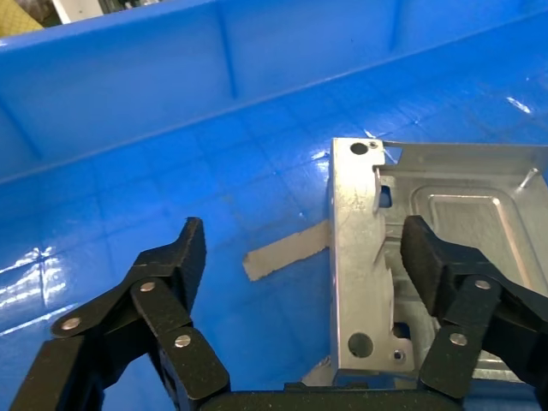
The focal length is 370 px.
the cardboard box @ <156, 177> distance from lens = not in frame
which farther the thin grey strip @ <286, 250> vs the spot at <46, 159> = the spot at <46, 159>
